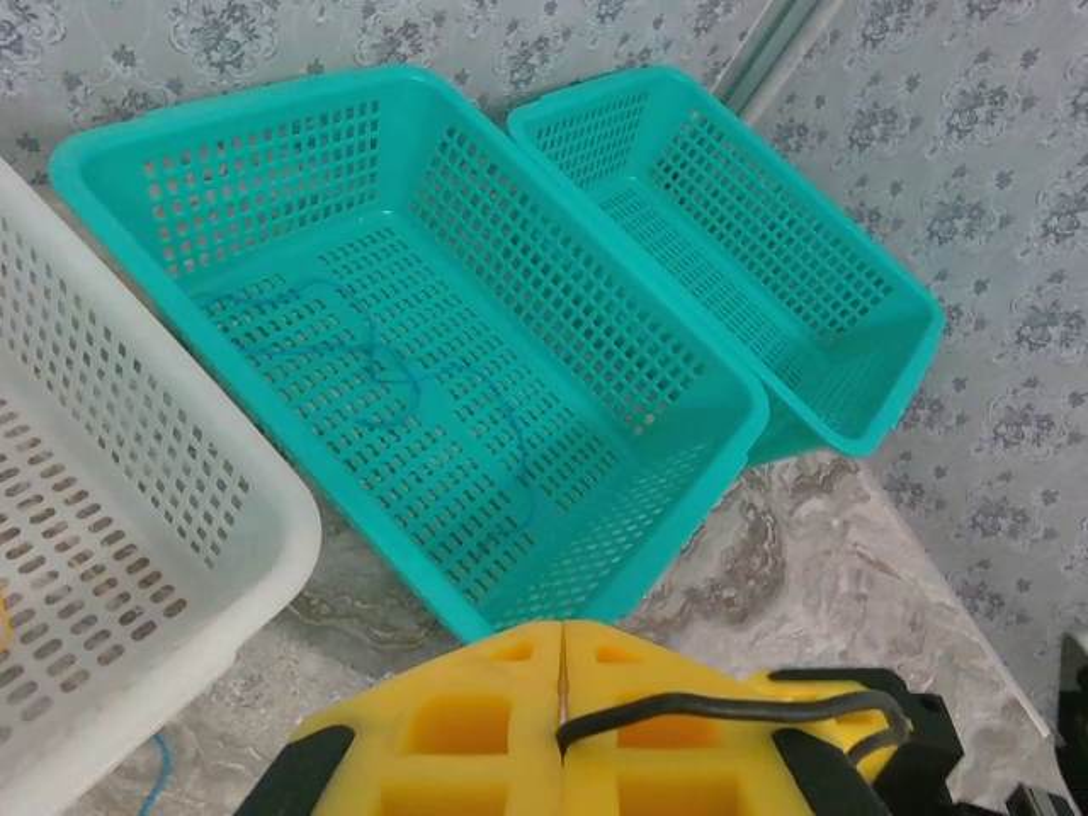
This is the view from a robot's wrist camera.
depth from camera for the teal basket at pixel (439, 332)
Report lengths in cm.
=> Approx. 48.3 cm
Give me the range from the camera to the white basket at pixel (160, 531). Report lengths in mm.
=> Approx. 334 mm
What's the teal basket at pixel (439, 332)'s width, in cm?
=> Approx. 35.5 cm
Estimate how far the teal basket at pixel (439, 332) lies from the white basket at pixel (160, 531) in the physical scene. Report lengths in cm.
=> Approx. 22.2 cm
